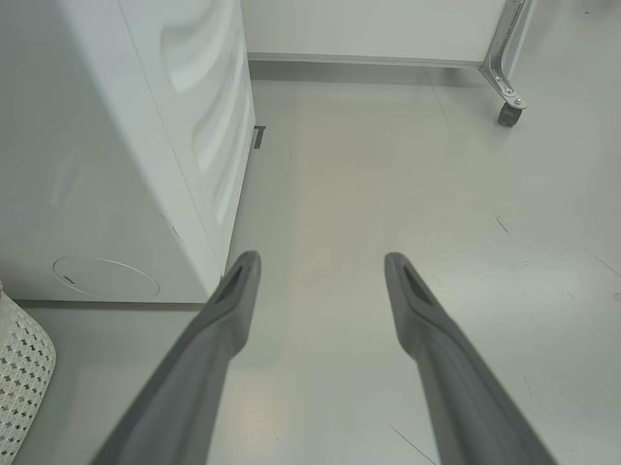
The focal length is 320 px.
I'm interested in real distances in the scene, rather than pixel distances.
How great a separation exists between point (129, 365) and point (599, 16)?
2.182 m

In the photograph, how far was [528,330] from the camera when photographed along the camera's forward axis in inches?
16.99

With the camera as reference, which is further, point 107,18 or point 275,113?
point 275,113

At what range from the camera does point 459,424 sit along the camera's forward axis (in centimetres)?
5.9

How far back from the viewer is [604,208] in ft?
1.935

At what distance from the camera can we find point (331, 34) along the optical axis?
74.2 cm

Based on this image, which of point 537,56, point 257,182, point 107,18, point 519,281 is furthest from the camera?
point 537,56

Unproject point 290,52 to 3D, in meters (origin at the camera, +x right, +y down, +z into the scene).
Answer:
(-0.047, -0.440, 0.770)

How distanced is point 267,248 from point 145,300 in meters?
0.186

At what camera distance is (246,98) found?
57.2 centimetres

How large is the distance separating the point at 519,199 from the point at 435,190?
0.160 metres

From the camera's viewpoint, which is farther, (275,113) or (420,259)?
(275,113)

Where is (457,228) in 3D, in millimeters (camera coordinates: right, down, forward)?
(253, -7, 547)

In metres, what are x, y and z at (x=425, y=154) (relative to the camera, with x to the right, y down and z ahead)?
(0.246, -0.167, 0.679)

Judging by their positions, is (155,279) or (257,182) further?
(257,182)

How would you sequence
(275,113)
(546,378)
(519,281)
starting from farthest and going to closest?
(275,113)
(519,281)
(546,378)

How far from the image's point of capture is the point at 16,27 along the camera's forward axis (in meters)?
0.151

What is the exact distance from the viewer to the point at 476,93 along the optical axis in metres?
0.850

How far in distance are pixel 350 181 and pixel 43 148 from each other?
1.583ft

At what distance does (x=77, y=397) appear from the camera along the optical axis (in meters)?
0.360

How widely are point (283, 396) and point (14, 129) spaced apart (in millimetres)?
349

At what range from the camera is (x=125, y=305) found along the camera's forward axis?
433mm

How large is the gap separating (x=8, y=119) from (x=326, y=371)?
37.7 cm
